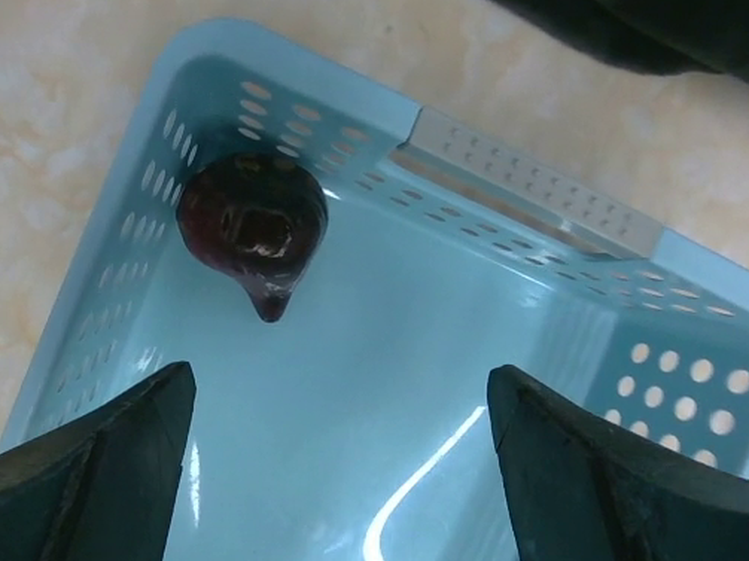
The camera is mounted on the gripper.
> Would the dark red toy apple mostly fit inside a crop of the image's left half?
yes
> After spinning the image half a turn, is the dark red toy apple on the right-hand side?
yes
